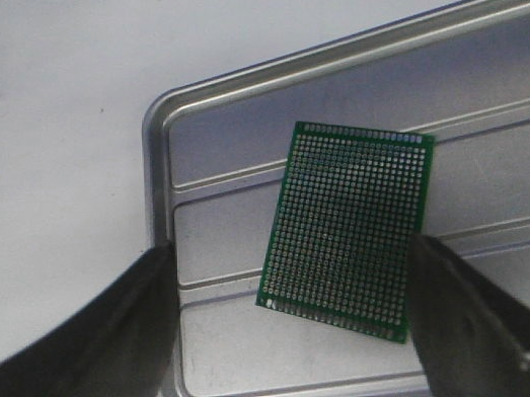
- Say someone nudges the green circuit board at (x=353, y=189) straight away from the middle of the picture. Would it slide right or left?
- right
- If the image is split into two equal columns numbered 0 and 1 from the right, which holds the tray at (x=500, y=73), column 0 or column 1?
- column 0
